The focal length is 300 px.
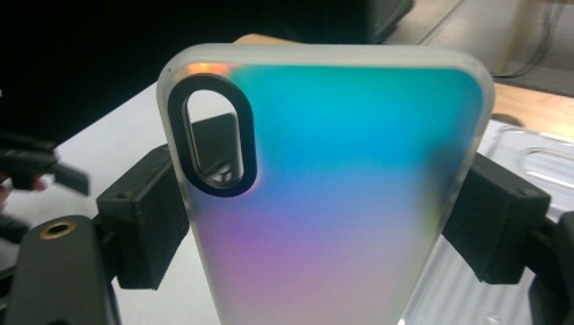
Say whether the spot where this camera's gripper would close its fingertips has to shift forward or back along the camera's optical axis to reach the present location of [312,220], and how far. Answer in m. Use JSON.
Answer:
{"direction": "back", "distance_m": 0.039}

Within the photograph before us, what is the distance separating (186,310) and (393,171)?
0.27 metres

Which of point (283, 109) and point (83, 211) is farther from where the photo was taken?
point (83, 211)

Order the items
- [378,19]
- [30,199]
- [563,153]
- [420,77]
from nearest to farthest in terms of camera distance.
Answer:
[420,77] → [563,153] → [30,199] → [378,19]

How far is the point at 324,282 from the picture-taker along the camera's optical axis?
8.6 centimetres

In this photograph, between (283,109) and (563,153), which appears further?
(563,153)

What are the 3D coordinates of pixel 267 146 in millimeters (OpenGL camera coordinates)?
(-4, 3, -62)

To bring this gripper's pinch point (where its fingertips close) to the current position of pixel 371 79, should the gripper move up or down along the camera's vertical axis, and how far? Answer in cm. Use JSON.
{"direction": "up", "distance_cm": 2.2}

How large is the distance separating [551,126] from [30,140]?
0.57m

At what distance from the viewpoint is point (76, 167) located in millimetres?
448

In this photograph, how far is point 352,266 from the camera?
0.08m

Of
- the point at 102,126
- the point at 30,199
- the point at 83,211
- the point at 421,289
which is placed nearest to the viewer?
the point at 421,289

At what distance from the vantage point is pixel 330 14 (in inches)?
54.75

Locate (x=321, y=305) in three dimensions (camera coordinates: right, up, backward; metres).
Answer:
(0.011, -0.046, -0.093)

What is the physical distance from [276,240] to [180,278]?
0.838 ft

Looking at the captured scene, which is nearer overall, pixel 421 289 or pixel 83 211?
pixel 421 289

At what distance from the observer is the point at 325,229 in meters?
0.07

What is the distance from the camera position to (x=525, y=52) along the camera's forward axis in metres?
1.47

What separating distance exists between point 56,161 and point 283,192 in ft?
1.04

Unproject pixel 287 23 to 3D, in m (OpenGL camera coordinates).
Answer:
(0.006, 0.720, -1.525)

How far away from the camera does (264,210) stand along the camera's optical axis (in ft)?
0.23

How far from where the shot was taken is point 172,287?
0.29 m

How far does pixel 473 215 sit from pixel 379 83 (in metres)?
0.05

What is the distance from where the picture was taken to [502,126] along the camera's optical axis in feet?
1.09

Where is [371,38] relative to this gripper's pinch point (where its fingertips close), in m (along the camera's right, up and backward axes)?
(0.448, 0.671, -1.463)

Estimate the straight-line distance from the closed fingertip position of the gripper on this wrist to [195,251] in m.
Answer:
0.24

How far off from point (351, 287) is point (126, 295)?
0.944 ft
